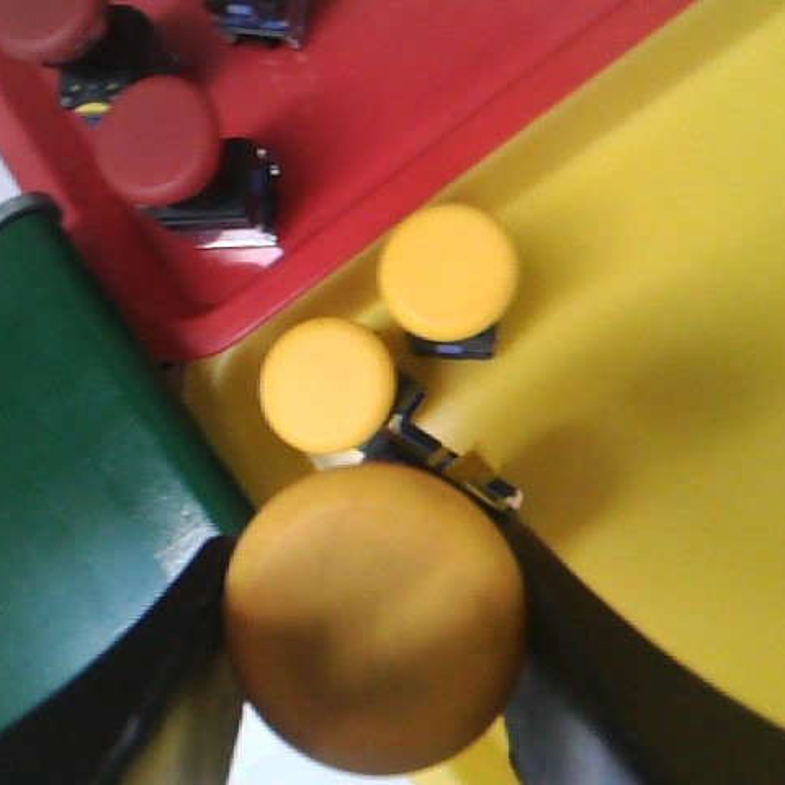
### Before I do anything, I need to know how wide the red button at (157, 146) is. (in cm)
3.6 cm

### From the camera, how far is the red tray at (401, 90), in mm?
302 mm

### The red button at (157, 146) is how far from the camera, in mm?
233 mm

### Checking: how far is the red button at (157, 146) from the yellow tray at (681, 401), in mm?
189 mm

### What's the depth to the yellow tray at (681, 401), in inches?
10.9 in

